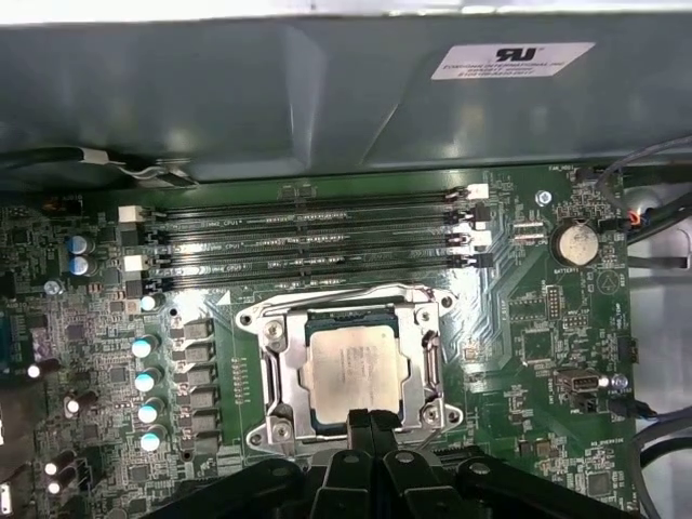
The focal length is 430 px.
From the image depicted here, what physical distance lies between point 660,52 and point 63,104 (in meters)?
0.137

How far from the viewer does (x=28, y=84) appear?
0.091 m

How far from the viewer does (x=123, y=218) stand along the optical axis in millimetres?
173

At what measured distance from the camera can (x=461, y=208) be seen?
0.196 metres

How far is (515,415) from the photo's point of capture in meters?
0.209

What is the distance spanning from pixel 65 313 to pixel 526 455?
22.7 centimetres

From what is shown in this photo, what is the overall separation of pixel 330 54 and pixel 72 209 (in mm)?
157

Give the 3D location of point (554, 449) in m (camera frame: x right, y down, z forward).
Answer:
(0.105, 0.092, 0.212)

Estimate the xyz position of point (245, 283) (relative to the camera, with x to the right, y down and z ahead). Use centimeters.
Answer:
(-4.4, 0.9, 19.5)

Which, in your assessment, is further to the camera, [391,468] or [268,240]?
[268,240]

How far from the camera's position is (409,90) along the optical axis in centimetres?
10.5

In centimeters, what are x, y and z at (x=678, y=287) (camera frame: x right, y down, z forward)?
(18.4, 1.2, 23.2)

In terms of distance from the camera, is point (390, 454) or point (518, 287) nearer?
point (390, 454)

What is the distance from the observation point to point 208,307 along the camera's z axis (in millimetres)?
194

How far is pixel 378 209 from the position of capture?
19.9cm

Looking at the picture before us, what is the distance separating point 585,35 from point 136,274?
0.556 ft

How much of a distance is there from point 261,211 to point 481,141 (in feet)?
0.321

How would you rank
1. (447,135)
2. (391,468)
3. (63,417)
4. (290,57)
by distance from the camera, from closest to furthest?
(290,57) → (391,468) → (447,135) → (63,417)

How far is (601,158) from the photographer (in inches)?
8.05

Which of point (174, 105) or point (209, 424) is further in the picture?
point (209, 424)

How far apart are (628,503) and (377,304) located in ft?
0.552

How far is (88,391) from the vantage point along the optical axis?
18.9 cm

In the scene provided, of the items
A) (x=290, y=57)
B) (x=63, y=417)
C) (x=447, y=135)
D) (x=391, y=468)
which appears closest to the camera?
(x=290, y=57)
